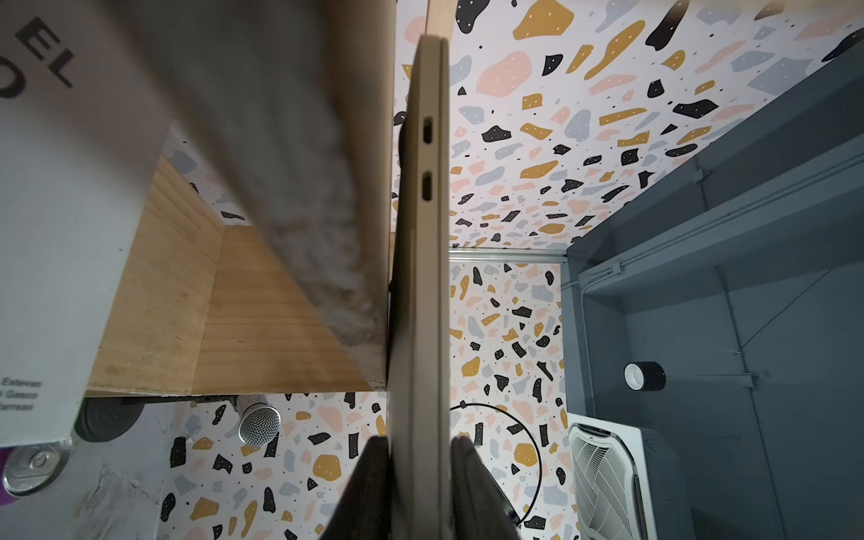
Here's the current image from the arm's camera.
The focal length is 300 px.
Operator: how much further does the gripper need to advance to be level with the microphone
Robot: Close to 22.8 cm.
Operator: Which way, and how far, should the hand shift sideways to be centered on the microphone?
Robot: Something like 22.7 cm left.
